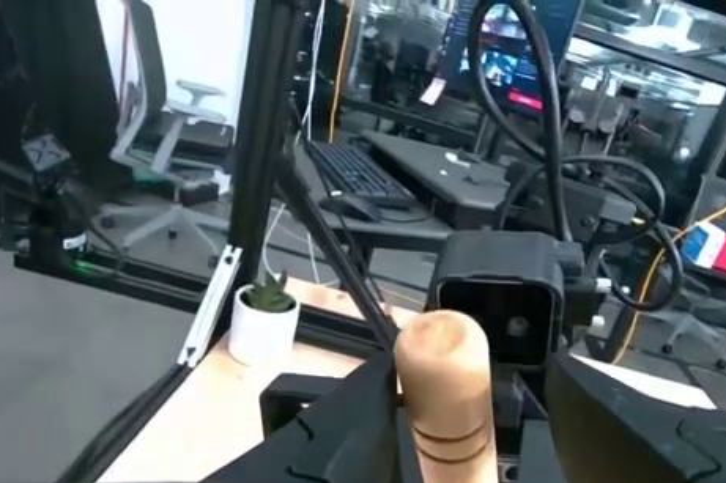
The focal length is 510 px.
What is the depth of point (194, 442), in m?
0.478
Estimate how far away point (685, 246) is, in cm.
238.8
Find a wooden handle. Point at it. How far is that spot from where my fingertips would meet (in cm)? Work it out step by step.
Where the fingertips would meet: at (481, 370), depth ~ 10.9 cm
Wooden handle: at (441, 348), depth ~ 9.6 cm
Forward = object depth - fingertip depth = 9.6 - 10.9 = -1.3 cm
Right of the fingertips ~ -0.9 cm
Down from the fingertips ~ -0.6 cm
Total distance = sqrt(forward**2 + right**2 + down**2) = sqrt((-1.3)**2 + (-0.9)**2 + (-0.6)**2) = 1.7 cm
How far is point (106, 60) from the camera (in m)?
2.768
